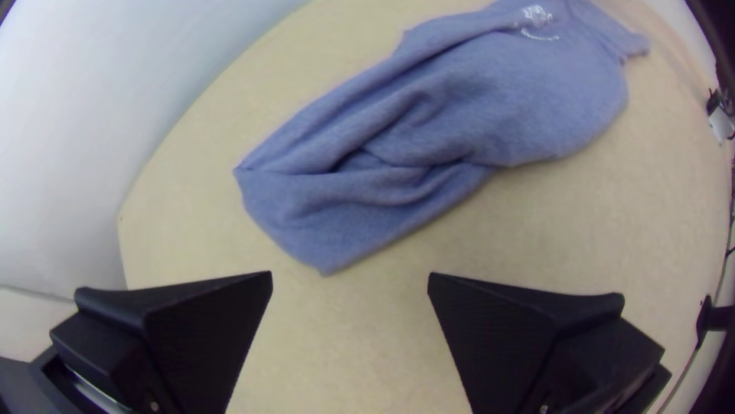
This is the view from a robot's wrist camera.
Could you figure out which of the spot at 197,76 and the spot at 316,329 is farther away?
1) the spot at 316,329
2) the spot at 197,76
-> 2) the spot at 197,76
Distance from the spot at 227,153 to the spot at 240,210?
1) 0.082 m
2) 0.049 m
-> 1) 0.082 m
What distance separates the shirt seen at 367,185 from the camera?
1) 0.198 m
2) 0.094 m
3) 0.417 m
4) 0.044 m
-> 1) 0.198 m
